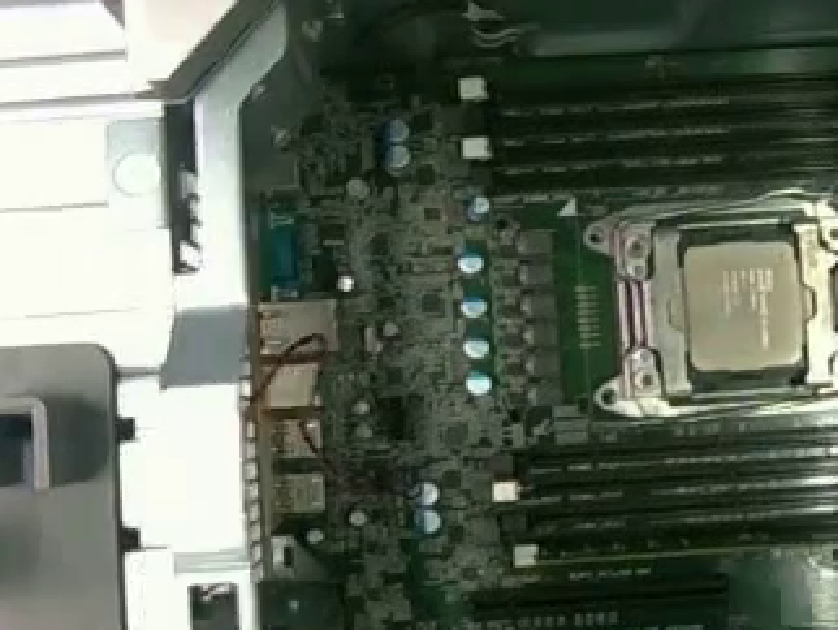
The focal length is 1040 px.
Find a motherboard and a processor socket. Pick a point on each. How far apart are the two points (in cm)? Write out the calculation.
Motherboard: at (693, 383), depth ≈ 35.4 cm
Processor socket: at (735, 308), depth ≈ 35.3 cm
Gap in the image plane ≈ 2.9 cm
Depth gap = 35.4 − 35.3 = 0.1 cm
Total distance = √(gap in the image plane² + depth gap²) = √(2.9² + 0.1²) = 2.9 cm
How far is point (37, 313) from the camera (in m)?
0.371
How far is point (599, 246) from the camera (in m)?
0.359
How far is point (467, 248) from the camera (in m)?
0.353
